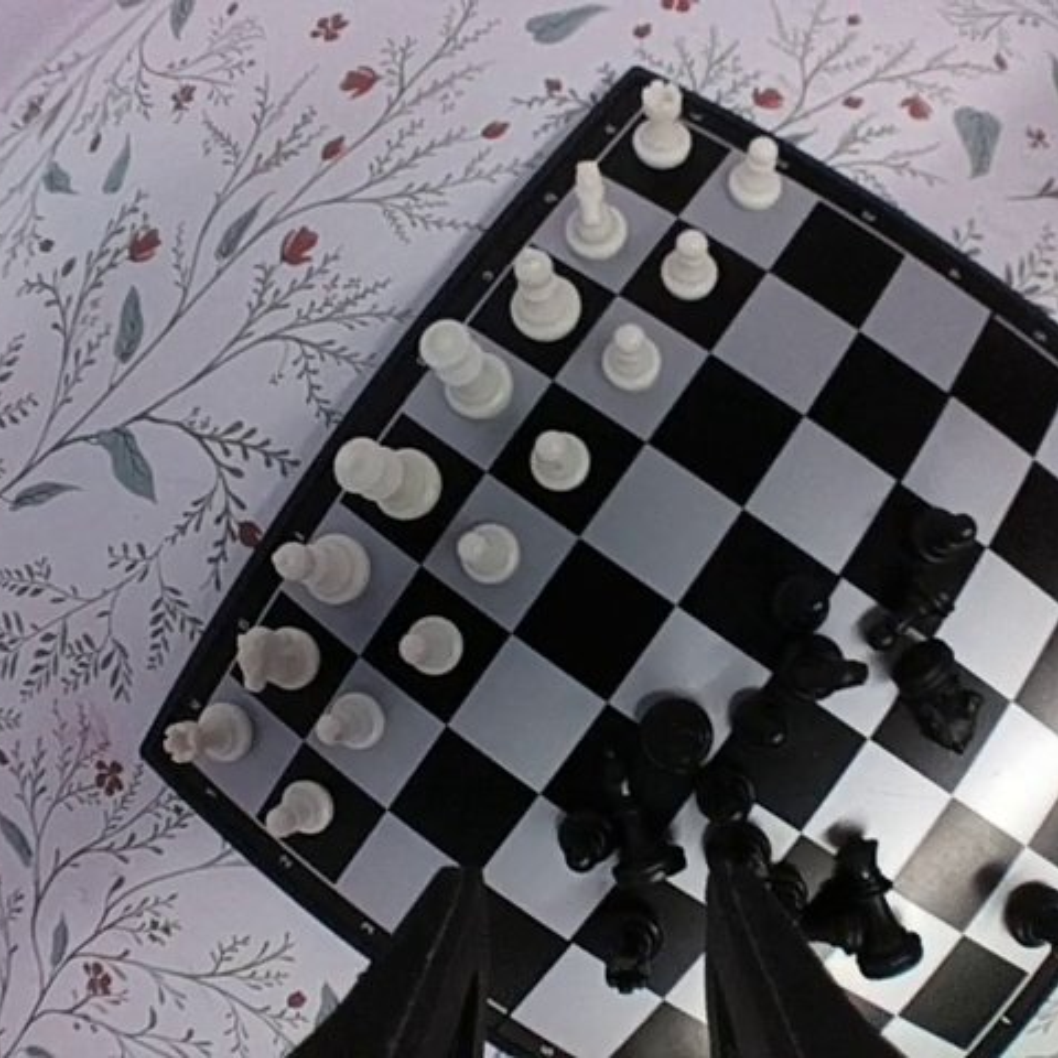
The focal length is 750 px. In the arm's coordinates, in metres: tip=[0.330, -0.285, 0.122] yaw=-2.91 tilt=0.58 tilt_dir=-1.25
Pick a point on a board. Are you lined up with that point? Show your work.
Board: at (858, 380)
Going straight down, the gripper lands at: (620, 769)
Error right in the picture ≈ 0.069 m
Error up in the picture ≈ 0.104 m
Picture right, in the arm's axes = (cos(yaw), sin(yaw)) = (cos(-2.91), sin(-2.91)) = (-0.973, -0.230)
Picture up, in the arm's axes = (-sin(yaw), cos(yaw)) = (0.230, -0.973)
Move = error right · picture right + error up · picture up = 0.069 · (-0.973, -0.230) + 0.104 · (0.230, -0.973) = (-0.043, -0.117) m
Goal = tip + move = (0.330, -0.285) + (-0.043, -0.117) = (0.287, -0.402) m
Length of the move = √((-0.043)² + (-0.117)²) = 0.125 m
Lined up (within 0.02 m)? 0.125 ≥ 0.02, so no
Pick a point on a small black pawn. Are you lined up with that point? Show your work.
Small black pawn: at (1034, 915)
Going straight down, the gripper lands at: (620, 769)
Error right in the picture ≈ 0.119 m
Error up in the picture ≈ -0.052 m
Picture right, in the arm's axes = (cos(yaw), sin(yaw)) = (cos(-2.91), sin(-2.91)) = (-0.973, -0.230)
Picture up, in the arm's axes = (-sin(yaw), cos(yaw)) = (0.230, -0.973)
Move = error right · picture right + error up · picture up = 0.119 · (-0.973, -0.230) + (-0.052) · (0.230, -0.973) = (-0.128, 0.023) m
Goal = tip + move = (0.330, -0.285) + (-0.128, 0.023) = (0.202, -0.262) m
Length of the move = √((-0.128)² + 0.023²) = 0.130 m
Lined up (within 0.02 m)? 0.130 ≥ 0.02, so no
